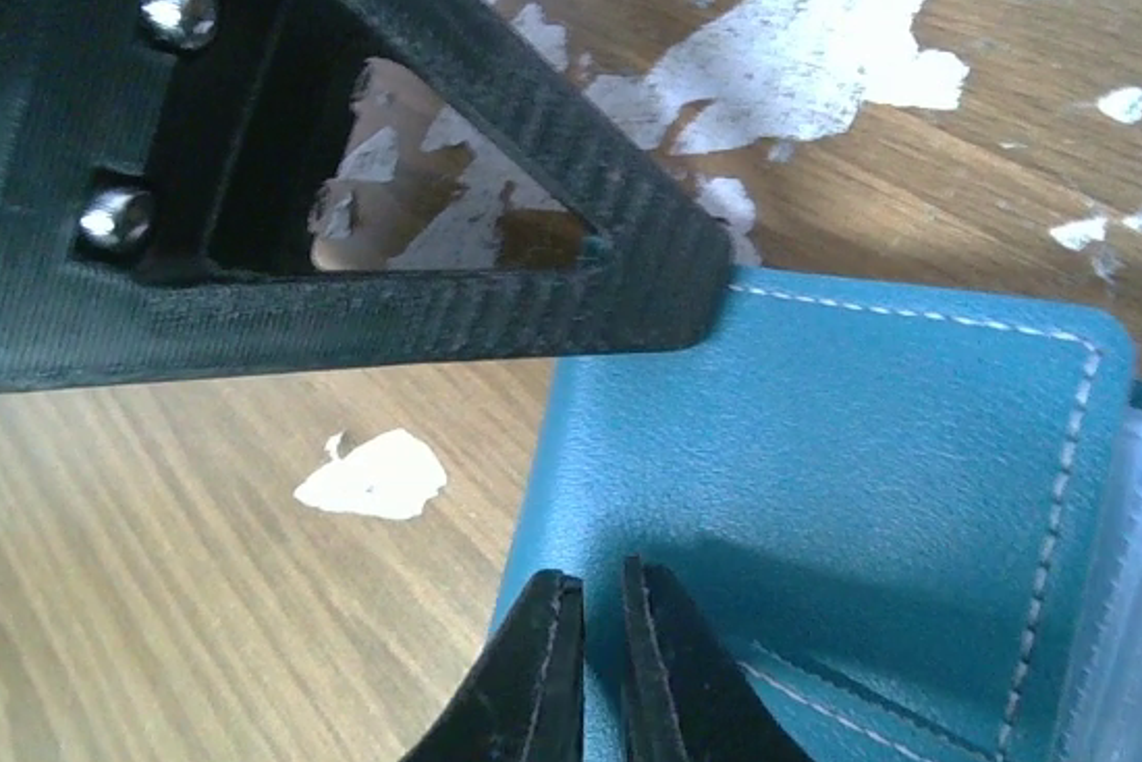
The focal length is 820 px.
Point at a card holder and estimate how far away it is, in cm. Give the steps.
Position in the image: (866, 472)
Edge pixels: (517, 532), (1085, 591)
Apparent size = sqrt((1085 - 517)^2 + (591 - 532)^2) = 571 px
Actual size: about 6.2 cm
Depth = focal length * actual size / apparent size = 820 * 6.2 / 571 = 8.9 cm
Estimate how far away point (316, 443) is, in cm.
15.7
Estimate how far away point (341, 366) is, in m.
0.087
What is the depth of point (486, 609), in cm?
13.0
